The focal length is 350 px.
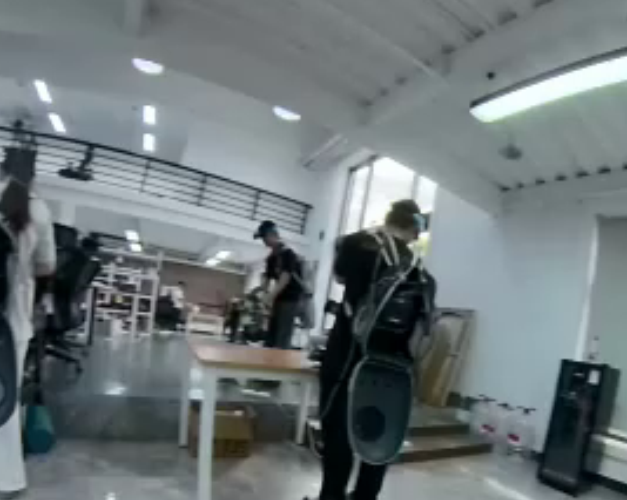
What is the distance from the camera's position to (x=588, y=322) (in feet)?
8.950

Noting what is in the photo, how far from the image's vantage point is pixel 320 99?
3128 millimetres

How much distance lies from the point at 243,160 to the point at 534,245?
6.397 m

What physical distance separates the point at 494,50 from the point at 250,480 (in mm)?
3140

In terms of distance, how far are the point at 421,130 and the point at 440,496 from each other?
319.2 centimetres

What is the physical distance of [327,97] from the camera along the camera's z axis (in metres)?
3.143

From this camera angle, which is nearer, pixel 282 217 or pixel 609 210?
pixel 609 210

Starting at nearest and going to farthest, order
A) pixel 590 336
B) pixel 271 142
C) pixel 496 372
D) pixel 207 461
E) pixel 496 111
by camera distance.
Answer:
pixel 207 461 → pixel 496 111 → pixel 590 336 → pixel 496 372 → pixel 271 142

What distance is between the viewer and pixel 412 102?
2682mm

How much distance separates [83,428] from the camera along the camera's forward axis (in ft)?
7.191

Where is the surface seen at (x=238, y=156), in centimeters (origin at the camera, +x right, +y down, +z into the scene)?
(-163.0, -204.3, 820.2)

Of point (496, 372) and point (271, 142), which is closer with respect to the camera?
point (496, 372)

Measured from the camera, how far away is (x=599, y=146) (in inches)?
101.98

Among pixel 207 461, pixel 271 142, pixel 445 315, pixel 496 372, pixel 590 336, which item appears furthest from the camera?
pixel 271 142

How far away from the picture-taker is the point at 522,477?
2.148m

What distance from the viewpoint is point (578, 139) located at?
2.640 meters

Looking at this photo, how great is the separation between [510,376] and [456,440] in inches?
37.56

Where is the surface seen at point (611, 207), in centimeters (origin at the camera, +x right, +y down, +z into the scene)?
(284.8, -63.1, 284.8)

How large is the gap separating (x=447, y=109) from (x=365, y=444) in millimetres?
2772

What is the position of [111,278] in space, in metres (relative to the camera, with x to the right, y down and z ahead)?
(-4.002, 0.367, 7.068)

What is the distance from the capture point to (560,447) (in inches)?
78.74

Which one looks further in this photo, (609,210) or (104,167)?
(104,167)

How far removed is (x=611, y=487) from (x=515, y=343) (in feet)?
5.831
